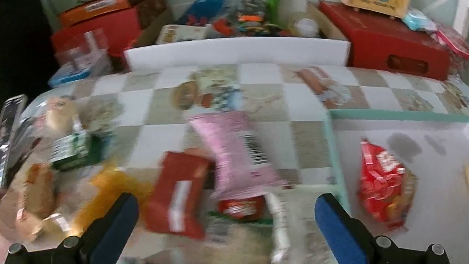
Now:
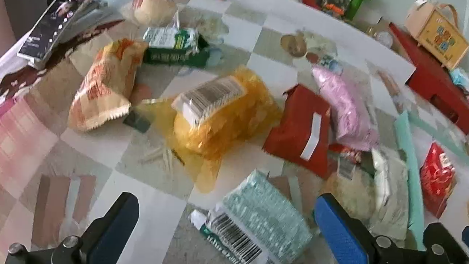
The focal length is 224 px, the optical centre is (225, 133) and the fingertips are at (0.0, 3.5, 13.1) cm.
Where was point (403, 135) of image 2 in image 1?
[330, 145]
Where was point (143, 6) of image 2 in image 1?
[48, 120]
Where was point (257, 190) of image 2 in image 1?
out of view
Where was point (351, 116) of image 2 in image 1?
[224, 168]
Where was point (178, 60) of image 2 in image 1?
[80, 163]
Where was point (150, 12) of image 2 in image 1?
[55, 123]
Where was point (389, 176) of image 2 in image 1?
[288, 223]
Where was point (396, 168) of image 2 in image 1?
[304, 205]
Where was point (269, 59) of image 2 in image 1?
[158, 125]
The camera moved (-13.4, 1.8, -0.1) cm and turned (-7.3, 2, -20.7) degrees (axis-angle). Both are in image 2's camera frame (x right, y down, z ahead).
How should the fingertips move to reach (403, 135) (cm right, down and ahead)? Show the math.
In image 1: (330, 145)
Lens distortion: too large to triangulate
Estimated depth ≈ 21.8 cm
Right of the camera ≈ 22.7 cm
Down from the camera ≈ 0.3 cm
From the fingertips = (right, down, depth) - fingertips = (22.7, 0.3, 21.8) - (0.0, 3.5, 13.1) = (22.7, -3.2, 8.7) cm
Is that point where the fingertips would close? no
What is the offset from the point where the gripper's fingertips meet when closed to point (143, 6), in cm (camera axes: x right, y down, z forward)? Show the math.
In image 1: (48, 120)
Lens distortion: too large to triangulate
Estimated depth ≈ 22.2 cm
Right of the camera ≈ -9.7 cm
Down from the camera ≈ -15.1 cm
From the fingertips = (right, down, depth) - fingertips = (-9.7, -15.1, 22.2) - (0.0, 3.5, 13.1) = (-9.7, -18.6, 9.1) cm
Is that point where the fingertips would close? no
